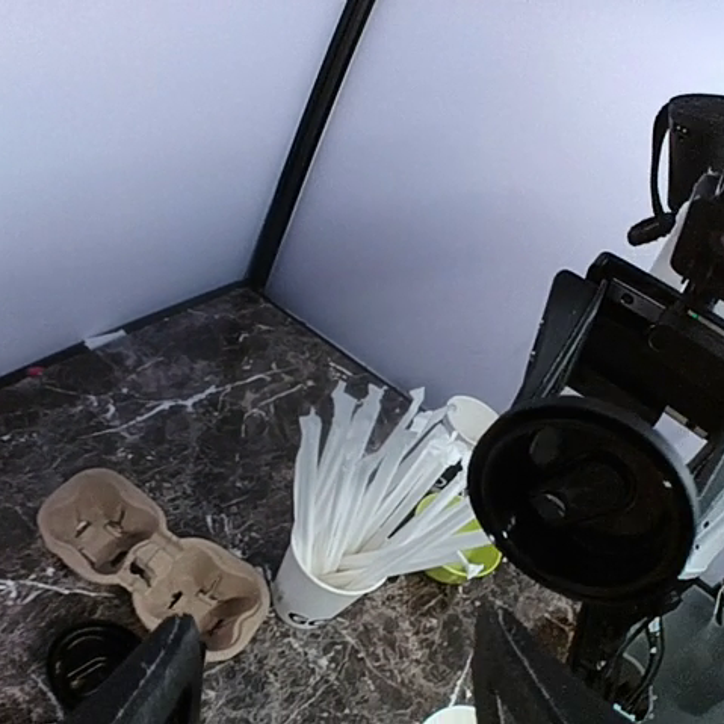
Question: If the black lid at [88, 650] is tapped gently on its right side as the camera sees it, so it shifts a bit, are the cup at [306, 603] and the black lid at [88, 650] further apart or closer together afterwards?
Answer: further apart

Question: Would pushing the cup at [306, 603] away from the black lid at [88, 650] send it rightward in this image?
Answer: yes

